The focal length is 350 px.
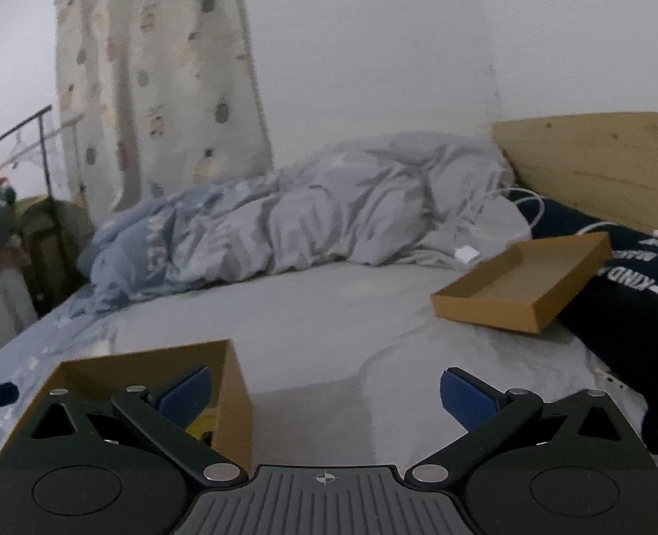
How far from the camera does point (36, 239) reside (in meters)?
1.210

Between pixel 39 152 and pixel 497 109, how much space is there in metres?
2.163

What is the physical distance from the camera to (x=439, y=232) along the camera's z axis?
0.926m

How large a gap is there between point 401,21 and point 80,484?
1.603 meters

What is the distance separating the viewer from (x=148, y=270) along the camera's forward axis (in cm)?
96.9

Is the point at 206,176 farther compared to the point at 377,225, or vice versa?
the point at 206,176

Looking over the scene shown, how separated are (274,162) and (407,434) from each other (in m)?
1.239

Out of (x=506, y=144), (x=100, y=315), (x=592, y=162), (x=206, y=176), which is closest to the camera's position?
(x=592, y=162)

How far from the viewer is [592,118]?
27.05 inches

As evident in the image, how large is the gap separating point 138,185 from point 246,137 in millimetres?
553

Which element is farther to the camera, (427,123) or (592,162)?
(427,123)

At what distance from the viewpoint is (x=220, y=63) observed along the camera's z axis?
126.1 centimetres

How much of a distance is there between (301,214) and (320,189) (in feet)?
0.337

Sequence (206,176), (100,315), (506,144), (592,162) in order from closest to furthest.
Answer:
(592,162)
(100,315)
(506,144)
(206,176)

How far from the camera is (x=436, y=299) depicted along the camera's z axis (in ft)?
1.995

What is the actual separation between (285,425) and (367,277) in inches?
19.50

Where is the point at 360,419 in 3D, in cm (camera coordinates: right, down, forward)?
(3.8, 18.1, 39.7)

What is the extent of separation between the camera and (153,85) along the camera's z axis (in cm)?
128.3

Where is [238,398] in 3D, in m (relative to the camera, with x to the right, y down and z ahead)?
(-0.106, 0.151, 0.387)

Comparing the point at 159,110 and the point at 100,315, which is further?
the point at 159,110

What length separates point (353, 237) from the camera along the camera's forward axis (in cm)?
98.2

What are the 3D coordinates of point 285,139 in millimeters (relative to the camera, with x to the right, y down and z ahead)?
(-173, -515, 1368)

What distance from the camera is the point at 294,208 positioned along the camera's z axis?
103.7 centimetres
